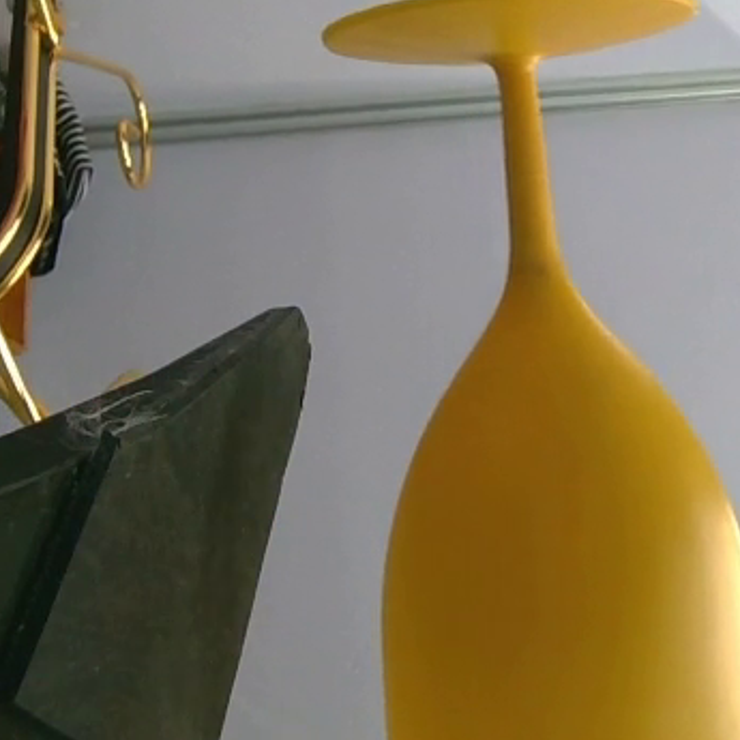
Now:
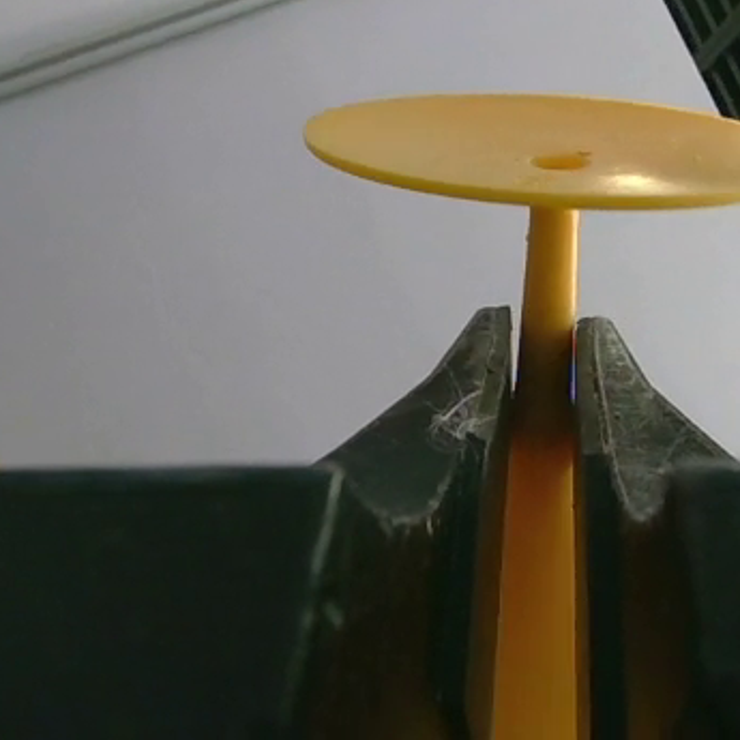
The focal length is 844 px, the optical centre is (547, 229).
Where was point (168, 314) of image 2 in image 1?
hidden
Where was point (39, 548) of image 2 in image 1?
on the gripper
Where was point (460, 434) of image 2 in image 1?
on the gripper
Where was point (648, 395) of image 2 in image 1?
on the gripper
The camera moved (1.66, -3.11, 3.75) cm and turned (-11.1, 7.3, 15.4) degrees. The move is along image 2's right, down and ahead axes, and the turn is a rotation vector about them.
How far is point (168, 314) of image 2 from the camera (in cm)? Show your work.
In image 1: hidden, so can't triangulate
Estimated depth ~ 84.4 cm
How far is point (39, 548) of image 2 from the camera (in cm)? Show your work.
In image 1: it moves with the camera, so can't triangulate
Estimated depth ~ 3.2 cm
